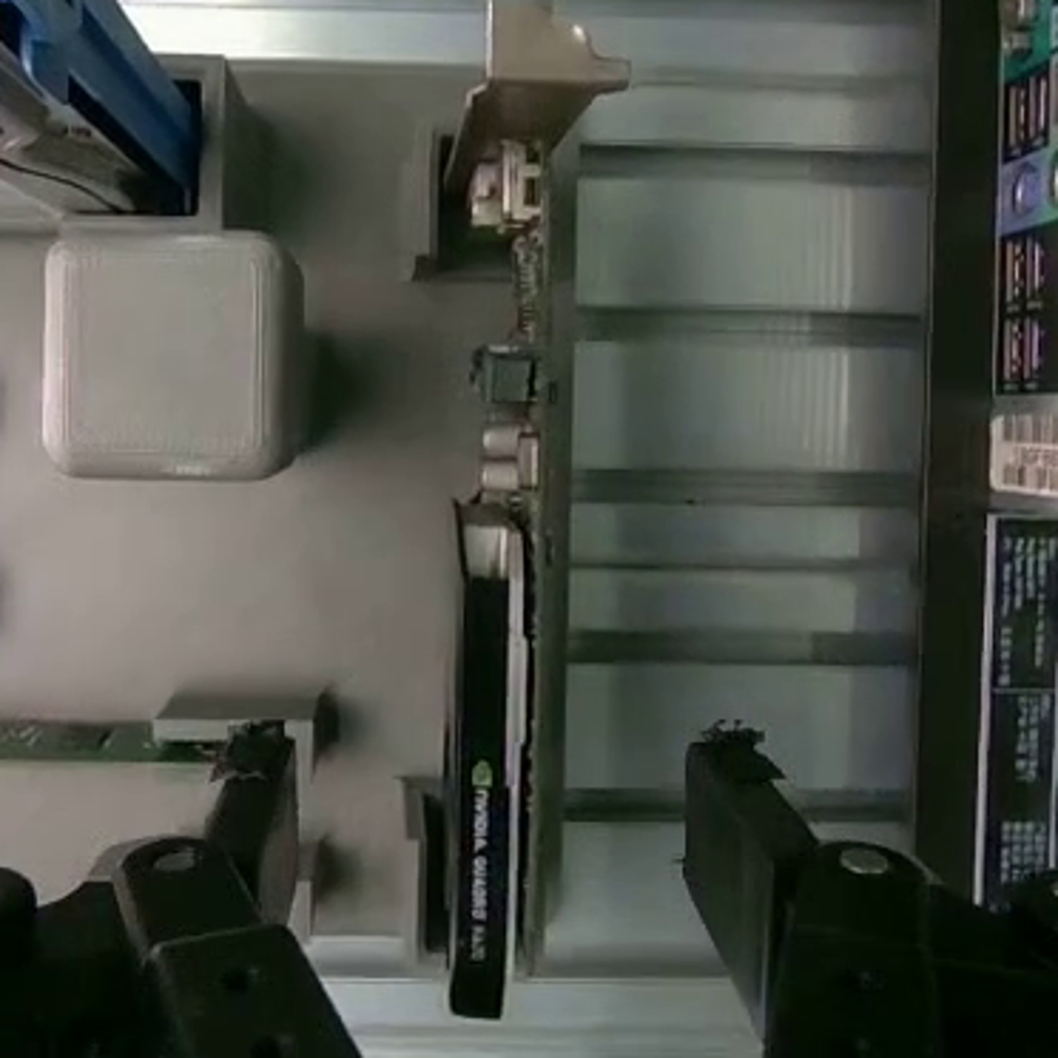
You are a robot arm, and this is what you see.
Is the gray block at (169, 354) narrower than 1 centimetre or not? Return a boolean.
False

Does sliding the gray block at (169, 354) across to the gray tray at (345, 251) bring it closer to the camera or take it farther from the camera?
farther

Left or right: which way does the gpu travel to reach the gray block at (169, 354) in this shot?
left

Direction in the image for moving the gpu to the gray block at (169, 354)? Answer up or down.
up

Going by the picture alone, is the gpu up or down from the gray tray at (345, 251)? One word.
down

